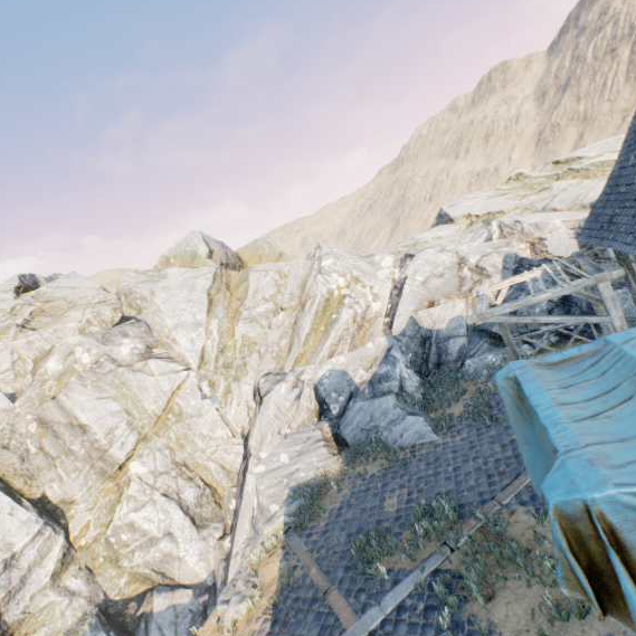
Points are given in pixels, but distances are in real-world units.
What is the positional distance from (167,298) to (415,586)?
20.0 metres

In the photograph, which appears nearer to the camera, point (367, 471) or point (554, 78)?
point (367, 471)

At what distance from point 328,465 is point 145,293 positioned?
1666 cm

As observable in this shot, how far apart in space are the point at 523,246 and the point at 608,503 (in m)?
17.4

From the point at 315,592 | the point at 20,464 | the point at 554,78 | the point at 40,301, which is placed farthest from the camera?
the point at 554,78

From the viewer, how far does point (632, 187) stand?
28.7ft

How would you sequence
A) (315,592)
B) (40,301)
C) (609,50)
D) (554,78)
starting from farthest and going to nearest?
(554,78) → (609,50) → (40,301) → (315,592)

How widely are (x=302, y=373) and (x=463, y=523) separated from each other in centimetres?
1035

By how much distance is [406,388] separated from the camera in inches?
546

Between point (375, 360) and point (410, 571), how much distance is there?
346 inches

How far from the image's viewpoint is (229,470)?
1854cm

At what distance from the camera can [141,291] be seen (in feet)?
75.1

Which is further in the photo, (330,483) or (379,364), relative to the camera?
(379,364)

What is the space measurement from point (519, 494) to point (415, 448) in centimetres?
354

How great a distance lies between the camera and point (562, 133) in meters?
58.7

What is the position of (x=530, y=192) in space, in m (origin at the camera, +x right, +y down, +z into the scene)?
(14.12, -8.35, 23.49)

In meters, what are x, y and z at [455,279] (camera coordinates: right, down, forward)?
(6.84, -1.91, 17.70)

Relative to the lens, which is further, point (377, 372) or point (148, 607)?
point (148, 607)

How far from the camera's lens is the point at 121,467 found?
60.4 ft

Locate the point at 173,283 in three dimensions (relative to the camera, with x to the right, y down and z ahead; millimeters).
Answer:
(-9230, -2250, 22898)

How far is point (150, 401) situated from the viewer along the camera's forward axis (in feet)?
64.0

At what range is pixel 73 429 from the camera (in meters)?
19.1

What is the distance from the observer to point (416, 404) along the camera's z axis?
12.8m
